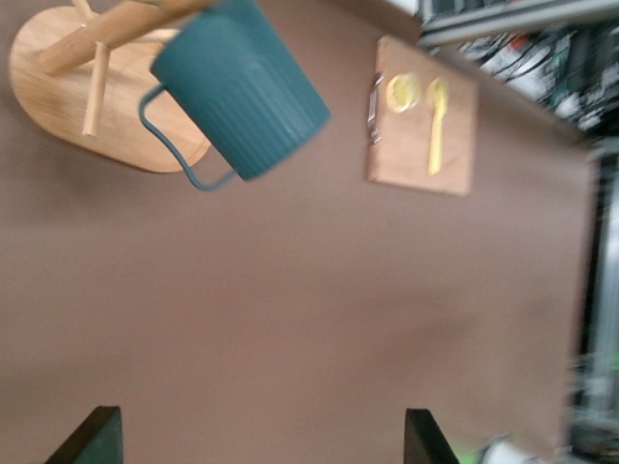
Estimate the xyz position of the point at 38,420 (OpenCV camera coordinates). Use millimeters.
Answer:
(-266, 185, 459)

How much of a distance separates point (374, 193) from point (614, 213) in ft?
5.541

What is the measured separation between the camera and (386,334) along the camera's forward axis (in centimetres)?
88.2

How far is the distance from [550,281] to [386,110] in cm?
99.9

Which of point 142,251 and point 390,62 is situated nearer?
point 142,251

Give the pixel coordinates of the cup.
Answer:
(239, 90)

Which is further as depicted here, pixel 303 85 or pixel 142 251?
pixel 142 251

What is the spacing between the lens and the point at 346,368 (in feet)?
2.628

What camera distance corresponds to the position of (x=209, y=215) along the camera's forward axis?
0.585 meters

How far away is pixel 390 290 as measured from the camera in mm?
877

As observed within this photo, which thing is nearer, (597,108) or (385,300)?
(385,300)

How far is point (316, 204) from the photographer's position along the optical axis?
2.360 ft

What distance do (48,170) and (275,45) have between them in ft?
0.912

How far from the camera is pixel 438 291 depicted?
1006mm

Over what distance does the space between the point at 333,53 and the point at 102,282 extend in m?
0.466

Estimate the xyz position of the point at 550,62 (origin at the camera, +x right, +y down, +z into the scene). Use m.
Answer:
(0.652, -0.460, 1.314)

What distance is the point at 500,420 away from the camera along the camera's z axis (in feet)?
4.298

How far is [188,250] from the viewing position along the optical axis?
567 mm
